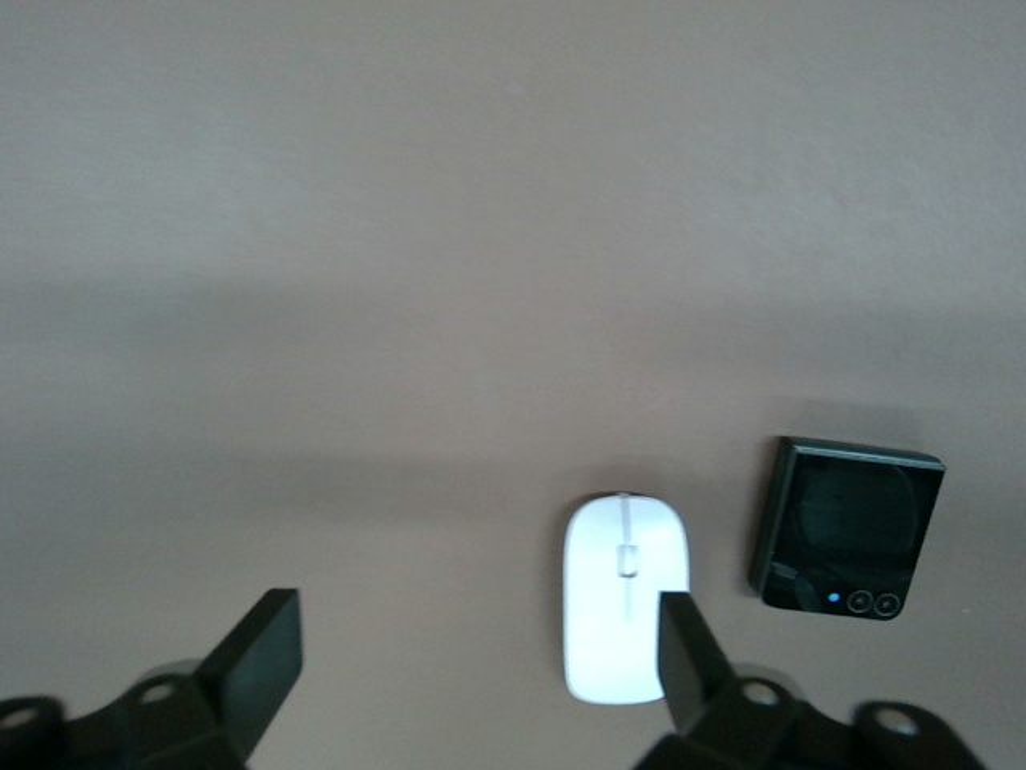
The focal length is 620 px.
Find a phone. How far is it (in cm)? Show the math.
Location: (848, 523)
Endpoints: (824, 613), (863, 446)
Size in pixels = √((863 - 824)² + (613 - 446)²) = 171 px
Actual size ≈ 8.3 cm
Distance = focal length · actual size / size in pixels = 620 · 8.3 / 171 = 30.1 cm
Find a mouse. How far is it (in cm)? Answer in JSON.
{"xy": [626, 616], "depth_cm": 28.7}
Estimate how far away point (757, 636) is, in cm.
31.6
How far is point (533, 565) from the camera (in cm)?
31.0
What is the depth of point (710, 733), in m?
0.093
